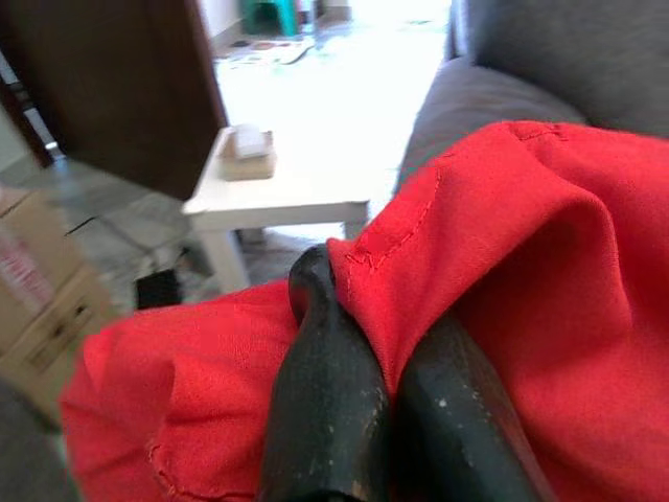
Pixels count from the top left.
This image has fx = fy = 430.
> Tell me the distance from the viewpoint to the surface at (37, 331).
75.0 cm
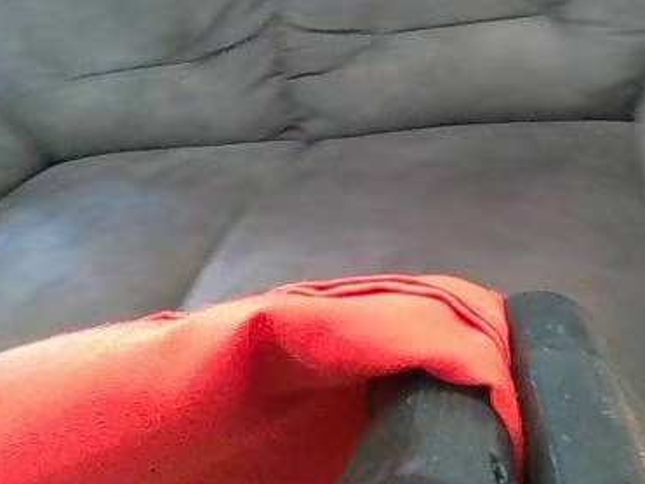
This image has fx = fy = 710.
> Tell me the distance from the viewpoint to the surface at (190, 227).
84.5 cm
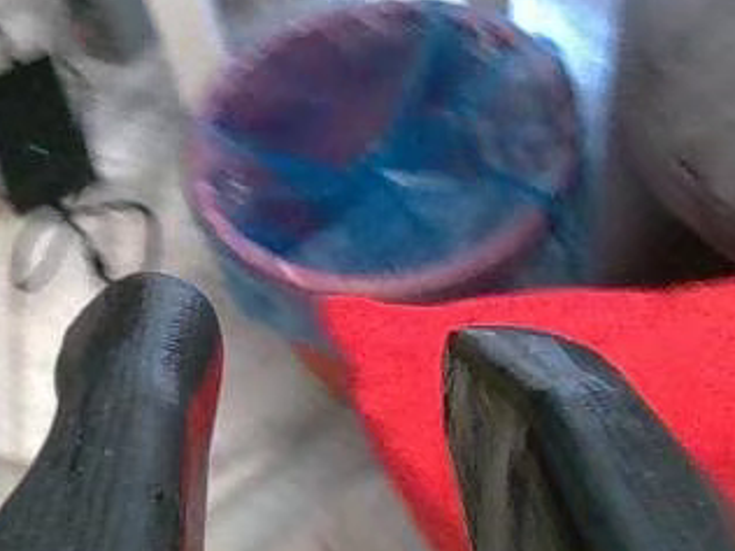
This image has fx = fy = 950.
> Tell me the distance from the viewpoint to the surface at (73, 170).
96.5 cm
